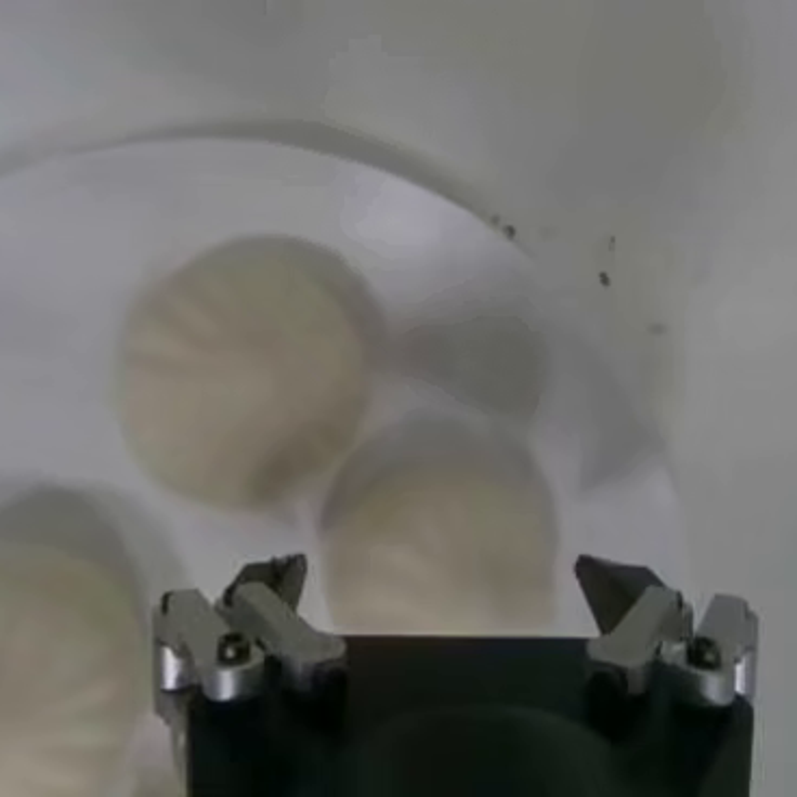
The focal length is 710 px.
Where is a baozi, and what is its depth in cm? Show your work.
Pixel: (436, 523)
Edge pixels: (323, 549), (555, 549)
Span in the image = 555 - 323 = 232 px
Real span ≈ 8.7 cm
Depth = focal length · real span / span in the image = 710 · 8.7 / 232 = 26.6 cm
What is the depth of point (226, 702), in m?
0.139
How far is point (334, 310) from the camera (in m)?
0.246
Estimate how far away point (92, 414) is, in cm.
22.5
